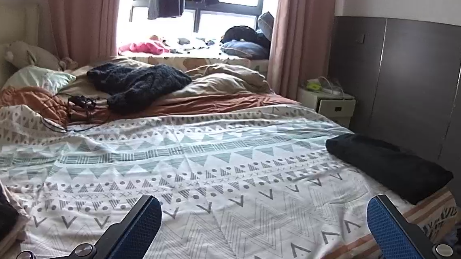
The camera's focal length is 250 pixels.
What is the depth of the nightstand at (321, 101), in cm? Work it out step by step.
Real size ≈ 51.7 cm
Endpoints: (297, 94), (353, 112)
Apparent size = √((353 - 297)² + (112 - 94)²) = 59 px
Depth = focal length · real size / apparent size = 250 · 51.7 / 59 = 219.1 cm
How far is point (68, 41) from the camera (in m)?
1.345
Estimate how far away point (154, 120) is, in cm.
98.4
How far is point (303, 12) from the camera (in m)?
1.928
